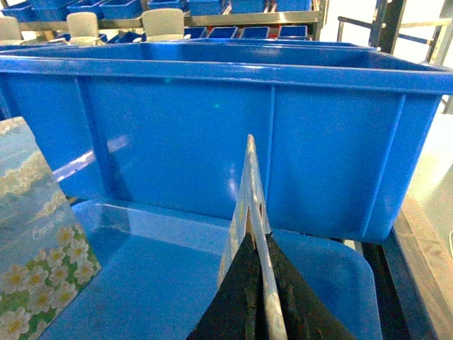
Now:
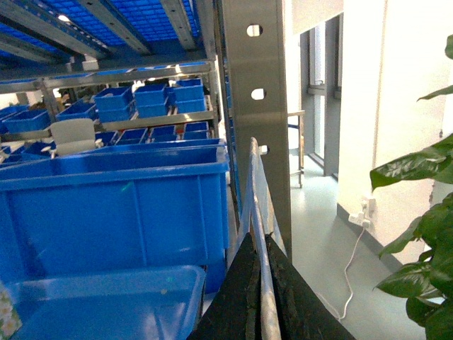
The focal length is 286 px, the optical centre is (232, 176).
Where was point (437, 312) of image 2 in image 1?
out of view
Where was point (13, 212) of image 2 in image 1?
[89, 107]
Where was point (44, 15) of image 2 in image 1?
out of view
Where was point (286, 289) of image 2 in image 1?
on the gripper
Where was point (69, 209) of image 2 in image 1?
[163, 114]
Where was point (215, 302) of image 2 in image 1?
on the gripper
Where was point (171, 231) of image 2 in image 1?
[316, 179]
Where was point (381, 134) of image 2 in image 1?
out of view
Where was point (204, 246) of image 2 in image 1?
[365, 213]
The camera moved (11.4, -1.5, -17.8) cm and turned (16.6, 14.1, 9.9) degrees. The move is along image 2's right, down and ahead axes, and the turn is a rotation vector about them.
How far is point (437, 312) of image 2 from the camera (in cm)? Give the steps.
Match in image 1: out of view, so can't triangulate
Depth by eye ~ 87.6 cm
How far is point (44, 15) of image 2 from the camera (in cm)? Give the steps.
Match in image 1: out of view, so can't triangulate
Depth by eye ~ 59.8 cm
